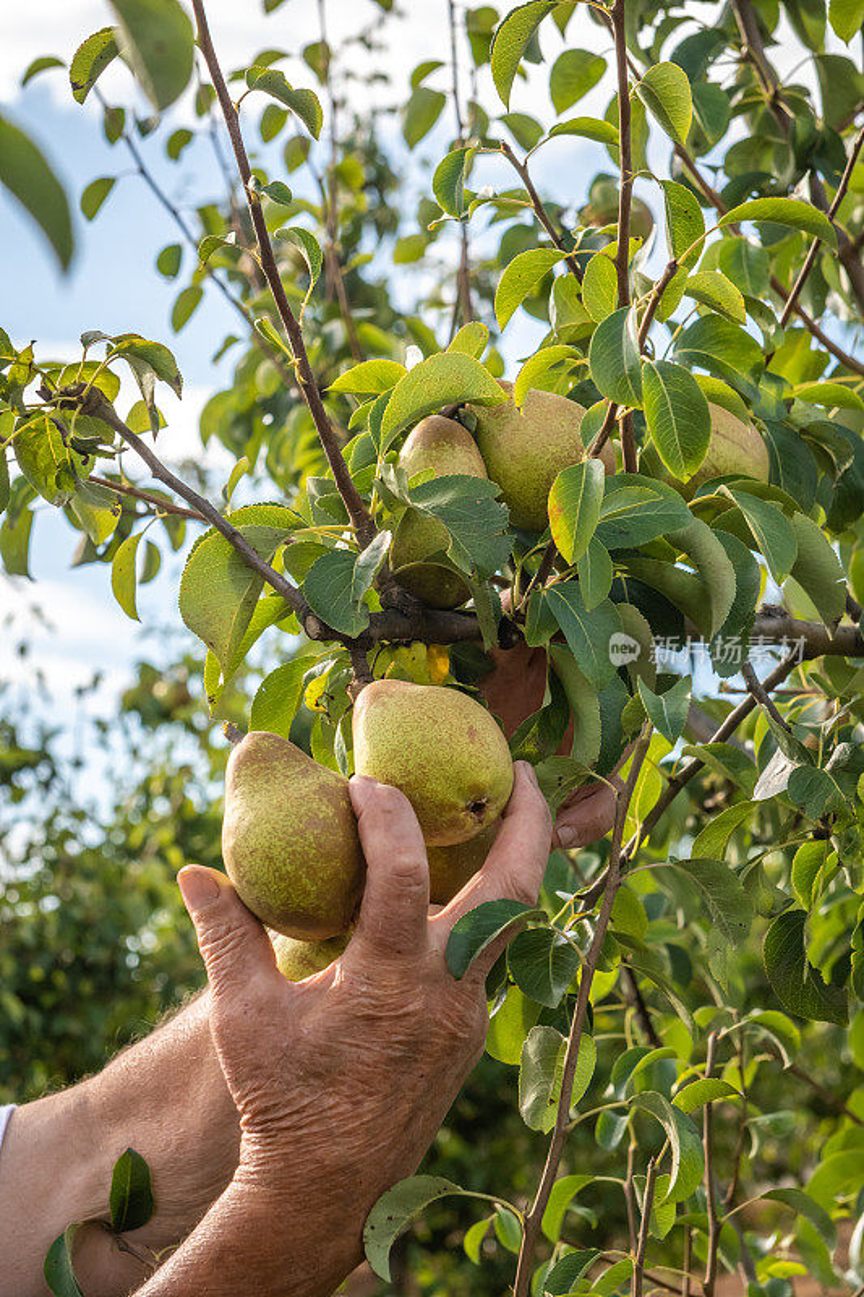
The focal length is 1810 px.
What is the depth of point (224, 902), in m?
0.691
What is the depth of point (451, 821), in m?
0.680
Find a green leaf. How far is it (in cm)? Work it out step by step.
Pixel: (230, 577)
Edge pixels: (201, 639), (266, 505)
Size in the image = sqrt((266 - 201)^2 + (639 - 505)^2) = 149 px
Physical size: about 5.8 cm
Distance from the camera = focal length * physical size / size in the image = 1810 * 5.8 / 149 = 70.5 cm
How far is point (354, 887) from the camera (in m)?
0.676
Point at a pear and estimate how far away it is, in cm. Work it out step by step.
Pixel: (290, 838)
Edge pixels: (255, 730), (323, 937)
Size in the image = sqrt((323 - 255)^2 + (937 - 730)^2) = 218 px
Physical size: about 8.0 cm
Distance from the camera = focal length * physical size / size in the image = 1810 * 8.0 / 218 = 66.4 cm
